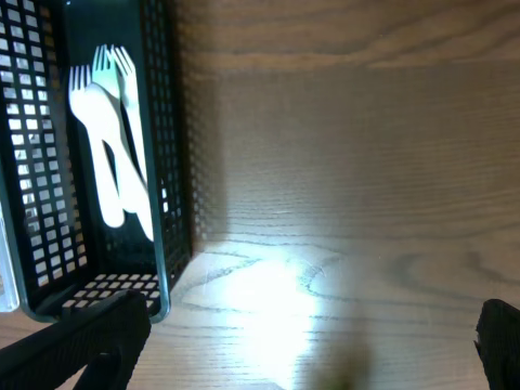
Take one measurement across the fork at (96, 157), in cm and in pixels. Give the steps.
Real span ≈ 15.6 cm
Edge pixels: (75, 67), (113, 227)
Apparent span = √((113 − 75)² + (227 − 67)²) = 164 px
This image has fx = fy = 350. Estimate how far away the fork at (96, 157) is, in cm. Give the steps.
Depth = focal length × real span ÷ apparent span = 350 × 15.6 ÷ 164 = 33.3 cm
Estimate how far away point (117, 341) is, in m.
0.08
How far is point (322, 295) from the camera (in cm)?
36.6
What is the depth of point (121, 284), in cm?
34.2
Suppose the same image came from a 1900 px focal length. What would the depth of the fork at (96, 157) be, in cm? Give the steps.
Depth = focal length × real span ÷ apparent span = 1900 × 15.6 ÷ 164 = 180.7 cm
